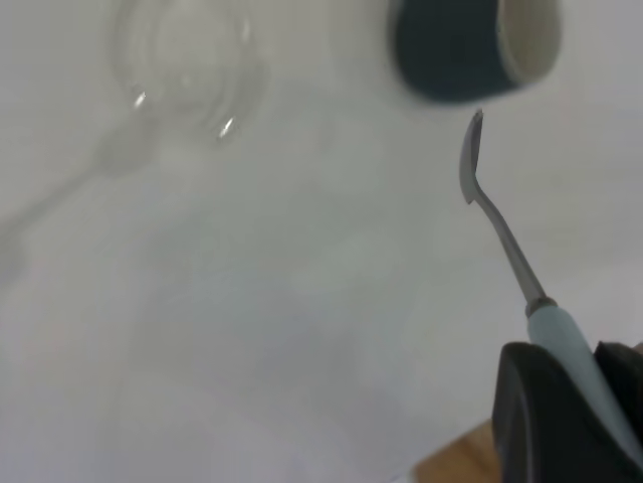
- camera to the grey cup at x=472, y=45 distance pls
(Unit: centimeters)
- Around 39.3 cm.
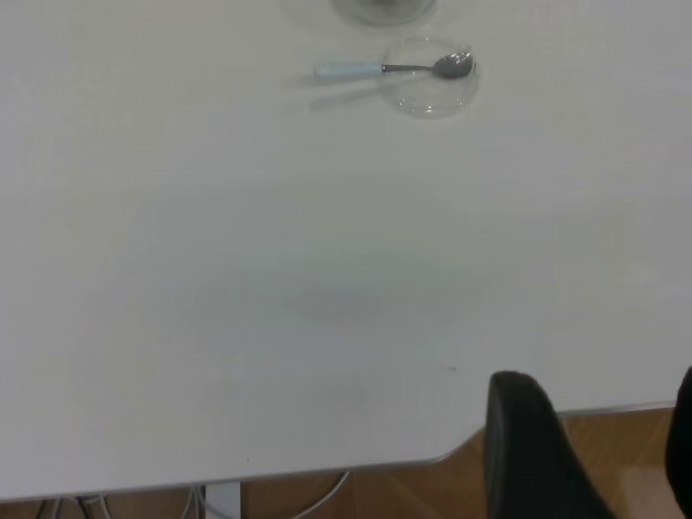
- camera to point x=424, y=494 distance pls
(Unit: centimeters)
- Around 117.0 cm.
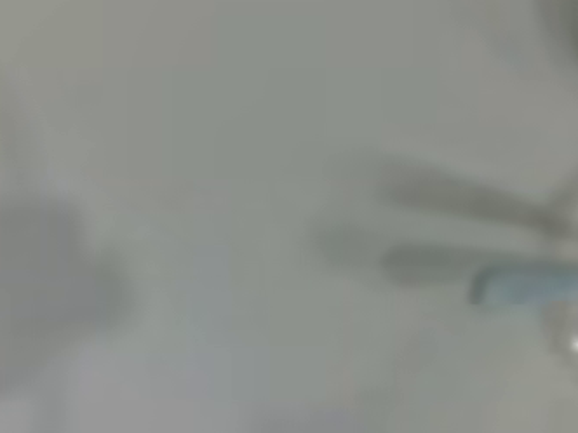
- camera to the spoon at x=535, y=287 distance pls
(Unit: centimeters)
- Around 38.0 cm.
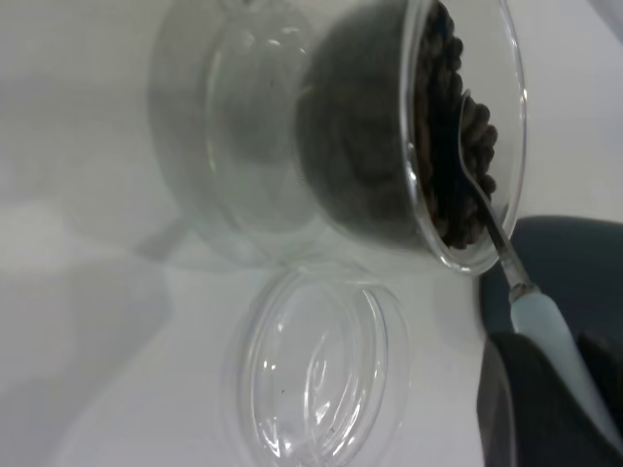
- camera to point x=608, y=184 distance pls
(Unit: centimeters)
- Around 67.0 cm.
